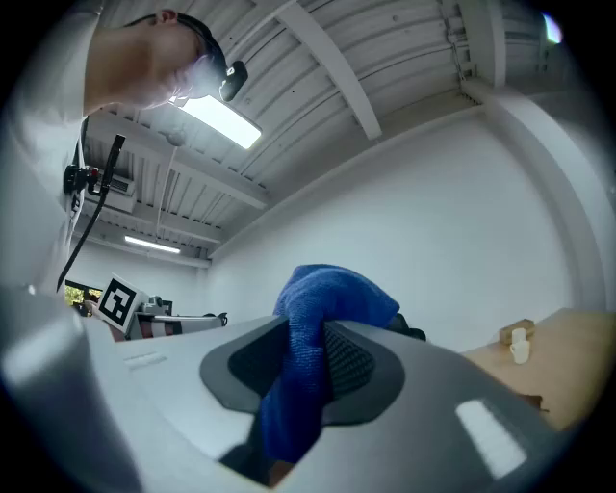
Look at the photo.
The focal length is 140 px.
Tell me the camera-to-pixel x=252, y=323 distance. Around 8.5cm.
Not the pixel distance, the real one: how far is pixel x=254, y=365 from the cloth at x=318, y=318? Around 5.2cm.
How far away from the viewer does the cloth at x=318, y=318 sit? Around 9.9cm.
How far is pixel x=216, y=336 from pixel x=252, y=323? Around 2.7cm.
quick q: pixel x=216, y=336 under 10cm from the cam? Yes.
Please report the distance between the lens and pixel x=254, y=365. Around 6.4cm.
